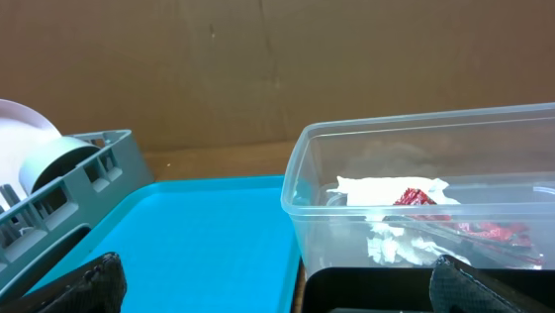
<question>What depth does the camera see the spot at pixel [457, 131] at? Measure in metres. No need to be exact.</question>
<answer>Depth: 0.38 metres.</answer>
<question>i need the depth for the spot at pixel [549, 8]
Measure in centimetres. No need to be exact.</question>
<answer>I'd say 46 centimetres.</answer>
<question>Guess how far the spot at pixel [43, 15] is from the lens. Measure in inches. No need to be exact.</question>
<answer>Depth: 25 inches.</answer>
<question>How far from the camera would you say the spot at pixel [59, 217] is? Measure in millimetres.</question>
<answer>I'd estimate 410 millimetres.</answer>
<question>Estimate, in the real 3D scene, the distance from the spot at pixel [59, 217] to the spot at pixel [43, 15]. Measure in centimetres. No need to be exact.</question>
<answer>About 47 centimetres, straight-line.</answer>
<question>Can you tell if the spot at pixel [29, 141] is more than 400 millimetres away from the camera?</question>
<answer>yes</answer>
